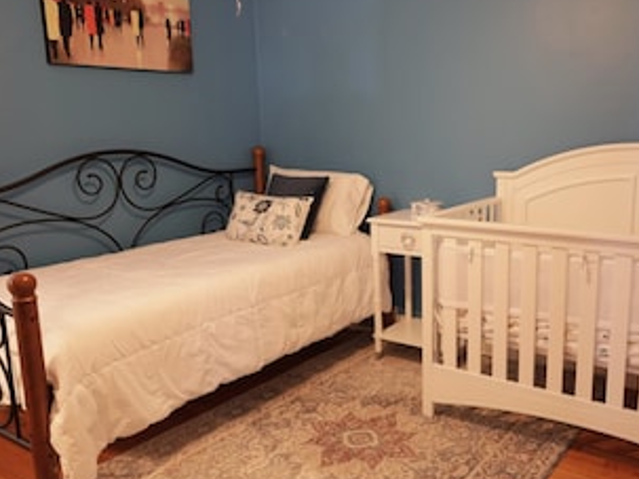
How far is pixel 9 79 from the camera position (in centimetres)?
281

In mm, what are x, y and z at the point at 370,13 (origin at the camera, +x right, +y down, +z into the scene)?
(286, -1214, 3331)

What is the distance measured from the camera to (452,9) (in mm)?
3025

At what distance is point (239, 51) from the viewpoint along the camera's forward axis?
3.78 m

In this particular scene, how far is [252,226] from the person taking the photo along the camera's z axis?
3.26 m

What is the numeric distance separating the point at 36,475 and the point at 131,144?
6.04ft

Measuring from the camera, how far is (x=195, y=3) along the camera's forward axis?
3.50 metres

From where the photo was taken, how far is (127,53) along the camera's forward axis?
3.19 m

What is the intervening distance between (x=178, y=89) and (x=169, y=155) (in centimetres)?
36

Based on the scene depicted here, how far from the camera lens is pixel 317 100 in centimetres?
364

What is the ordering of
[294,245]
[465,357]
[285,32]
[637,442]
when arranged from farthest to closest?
[285,32] > [294,245] > [465,357] > [637,442]

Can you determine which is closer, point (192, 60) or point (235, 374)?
point (235, 374)

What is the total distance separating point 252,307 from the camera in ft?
8.43

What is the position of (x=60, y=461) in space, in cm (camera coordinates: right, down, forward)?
(-81, 70, 203)

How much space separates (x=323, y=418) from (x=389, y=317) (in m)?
1.06

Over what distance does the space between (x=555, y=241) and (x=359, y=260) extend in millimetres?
1251

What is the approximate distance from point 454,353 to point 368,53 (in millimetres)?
1798

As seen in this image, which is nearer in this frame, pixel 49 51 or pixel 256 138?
pixel 49 51

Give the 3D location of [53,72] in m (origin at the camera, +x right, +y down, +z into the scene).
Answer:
(-1.18, -0.75, 2.95)

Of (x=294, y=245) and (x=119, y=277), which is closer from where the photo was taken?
(x=119, y=277)

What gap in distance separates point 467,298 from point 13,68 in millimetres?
2158

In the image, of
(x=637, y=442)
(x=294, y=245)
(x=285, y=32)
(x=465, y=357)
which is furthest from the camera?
(x=285, y=32)

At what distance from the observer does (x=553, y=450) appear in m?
2.14
